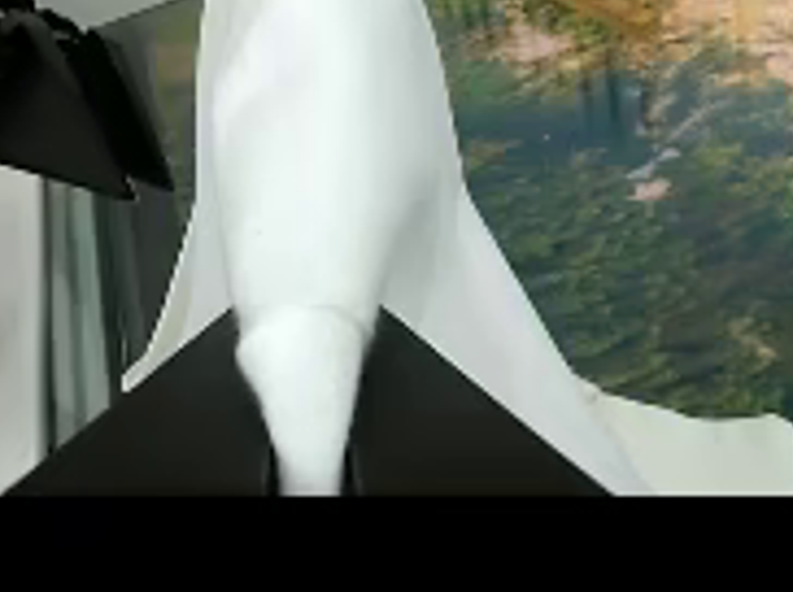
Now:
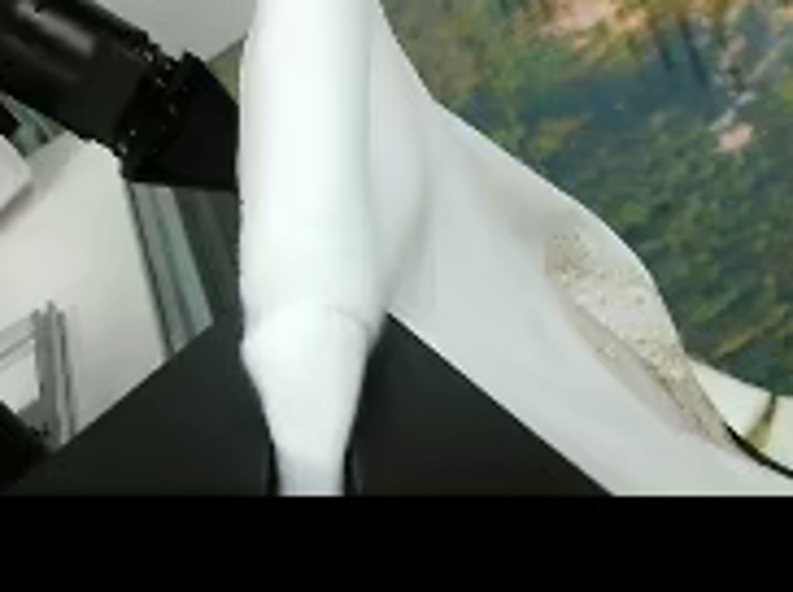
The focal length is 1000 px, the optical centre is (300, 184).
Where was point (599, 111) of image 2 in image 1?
[527, 139]
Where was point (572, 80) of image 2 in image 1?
[507, 105]
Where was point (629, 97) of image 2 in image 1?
[558, 132]
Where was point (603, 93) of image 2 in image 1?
[534, 123]
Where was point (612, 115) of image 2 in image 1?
[538, 146]
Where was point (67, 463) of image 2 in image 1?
on the gripper
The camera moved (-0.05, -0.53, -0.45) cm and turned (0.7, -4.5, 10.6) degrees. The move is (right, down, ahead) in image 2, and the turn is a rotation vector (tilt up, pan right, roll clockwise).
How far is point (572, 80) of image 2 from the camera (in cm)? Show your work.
In image 1: (507, 105)
Lens distortion: small
Corrected for the turn = (507, 105) rotated by (-0.7, 4.5, -10.6) degrees = (572, 71)
Shift in y = 71 - 80 = -9 px, too small to triangulate
Depth ~ 75.8 cm
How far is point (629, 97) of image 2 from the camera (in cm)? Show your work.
In image 1: (558, 132)
Lens distortion: small
Corrected for the turn = (558, 132) rotated by (-0.7, 4.5, -10.6) degrees = (630, 88)
Shift in y = 88 - 97 = -9 px, too small to triangulate
Depth ~ 70.8 cm
